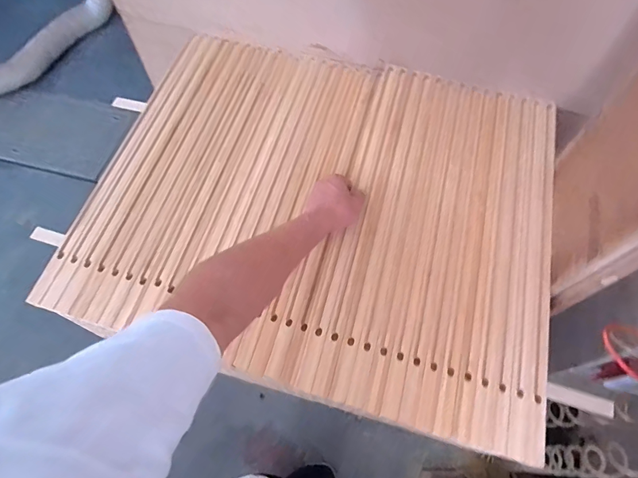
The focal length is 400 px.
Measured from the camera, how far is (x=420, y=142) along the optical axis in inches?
29.37

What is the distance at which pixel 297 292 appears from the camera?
0.627m

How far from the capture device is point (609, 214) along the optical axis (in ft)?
1.638

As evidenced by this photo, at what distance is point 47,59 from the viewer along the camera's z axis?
92.65 inches

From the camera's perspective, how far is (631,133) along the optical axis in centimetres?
51.4

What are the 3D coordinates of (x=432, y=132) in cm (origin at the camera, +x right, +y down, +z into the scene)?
(21.5, -19.8, 75.8)

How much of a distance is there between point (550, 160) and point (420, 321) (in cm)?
40.9

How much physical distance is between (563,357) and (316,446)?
861 millimetres

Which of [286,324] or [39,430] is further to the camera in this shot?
[286,324]

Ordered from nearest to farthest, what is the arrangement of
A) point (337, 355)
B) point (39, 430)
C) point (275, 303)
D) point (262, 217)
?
point (39, 430) < point (337, 355) < point (275, 303) < point (262, 217)

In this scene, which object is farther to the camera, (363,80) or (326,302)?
(363,80)

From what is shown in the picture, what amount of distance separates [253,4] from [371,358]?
2.523 feet

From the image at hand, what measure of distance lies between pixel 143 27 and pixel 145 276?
0.675 m

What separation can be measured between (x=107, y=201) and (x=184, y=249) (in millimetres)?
173

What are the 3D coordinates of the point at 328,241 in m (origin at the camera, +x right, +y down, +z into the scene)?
(0.016, 0.005, 0.657)

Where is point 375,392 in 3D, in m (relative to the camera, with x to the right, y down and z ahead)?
(0.078, 0.211, 0.532)

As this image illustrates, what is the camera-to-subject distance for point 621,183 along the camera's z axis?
500mm

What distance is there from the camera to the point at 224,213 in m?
0.705

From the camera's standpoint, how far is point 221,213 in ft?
2.315

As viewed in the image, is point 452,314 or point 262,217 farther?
point 262,217

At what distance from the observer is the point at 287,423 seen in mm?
1377

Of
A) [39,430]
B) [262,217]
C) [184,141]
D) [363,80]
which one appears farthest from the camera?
[363,80]

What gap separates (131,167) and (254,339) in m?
0.408
